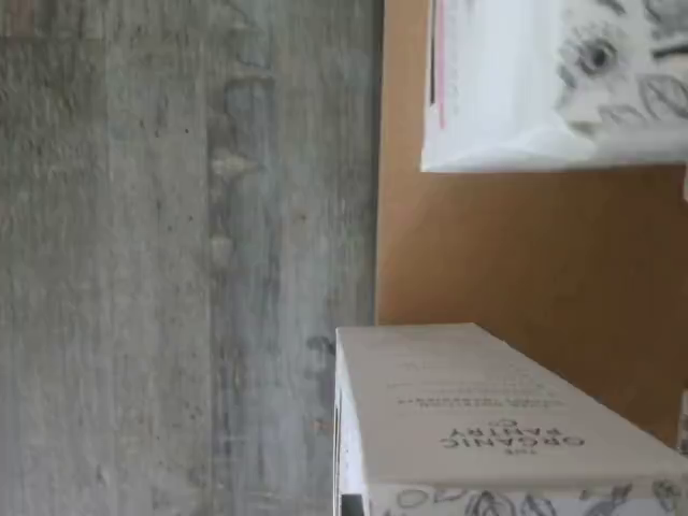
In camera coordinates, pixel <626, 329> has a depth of 31.8 cm.
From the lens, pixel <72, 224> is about 36.8 cm away.
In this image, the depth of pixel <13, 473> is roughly 38.1 cm.
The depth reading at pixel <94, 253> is 37.0 cm.
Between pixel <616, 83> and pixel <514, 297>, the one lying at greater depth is pixel <514, 297>.
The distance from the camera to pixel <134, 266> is 37.2 cm.
